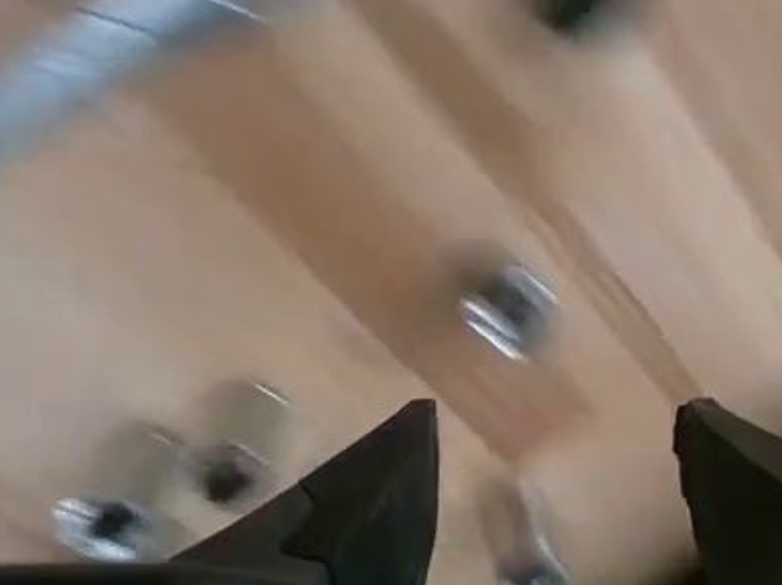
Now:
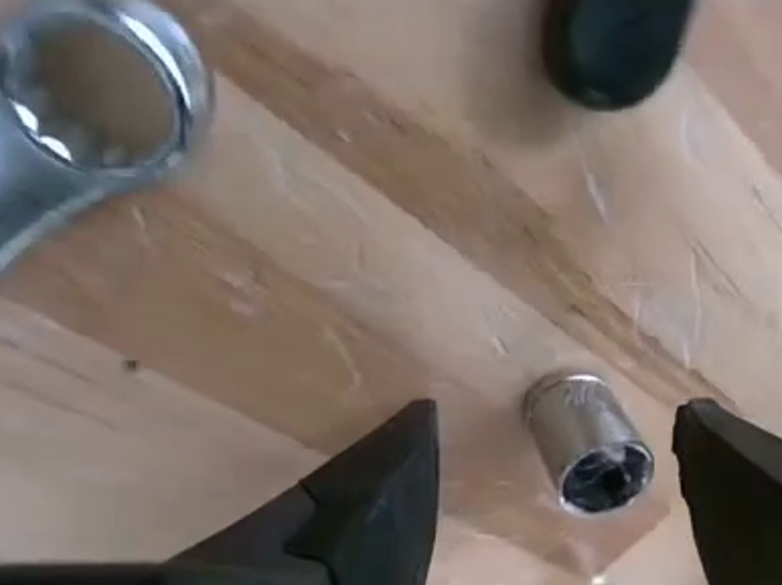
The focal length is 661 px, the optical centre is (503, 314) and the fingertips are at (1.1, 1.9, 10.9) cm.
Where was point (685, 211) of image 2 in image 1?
[631, 151]
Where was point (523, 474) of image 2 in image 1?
[469, 341]
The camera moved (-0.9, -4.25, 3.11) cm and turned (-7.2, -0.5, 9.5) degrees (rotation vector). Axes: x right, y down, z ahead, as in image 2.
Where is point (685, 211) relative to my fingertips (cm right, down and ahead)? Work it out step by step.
Same point in image 1: (631, 151)
Lens distortion: small
Without the rotation = (631, 151) rotated by (7.2, 0.5, -9.5) degrees = (606, 39)
Disparity in y = 39 − 211 = -172 px
Pixels from centre = 39 − 314 = -275 px
Depth = (focal length × move down − pixels from centre × move ahead) ÷ disparity = (661 × (-4.25) − (-275) × 3.11) ÷ (-172) = (-2809.25 − (-855.25)) ÷ (-172) = -1954 ÷ (-172) = 11.4 cm
Right of the camera = (x − centre x) × depth ÷ focal length = (685 − 503) × 11.4 ÷ 661 = 3.1 cm
Down from the camera = (y − centre y) × depth ÷ focal length = (211 − 314) × 11.4 ÷ 661 = -1.8 cm
From the fingertips = (right, down, depth) − fingertips = (3.1, -1.8, 11.4) − (1.1, 1.9, 10.9) = (2.0, -3.7, 0.5) cm
Between the fingers? no
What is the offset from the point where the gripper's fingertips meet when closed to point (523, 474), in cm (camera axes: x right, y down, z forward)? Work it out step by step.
Same point in image 1: (469, 341)
Lens distortion: small
Without the rotation = (469, 341) rotated by (7.2, 0.5, -9.5) degrees = (473, 263)
Disparity in y = 263 − 474 = -211 px
Pixels from centre = 263 − 314 = -51 px
Depth = (focal length × move down − pixels from centre × move ahead) ÷ disparity = (661 × (-4.25) − (-51) × 3.11) ÷ (-211) = (-2809.25 − (-158.61)) ÷ (-211) = -2650.64 ÷ (-211) = 12.6 cm
Right of the camera = (x − centre x) × depth ÷ focal length = (523 − 503) × 12.6 ÷ 661 = 0.4 cm
Down from the camera = (y − centre y) × depth ÷ focal length = (474 − 314) × 12.6 ÷ 661 = 3.0 cm
From the fingertips = (right, down, depth) − fingertips = (0.4, 3.0, 12.6) − (1.1, 1.9, 10.9) = (-0.7, 1.1, 1.7) cm
Between the fingers? maybe
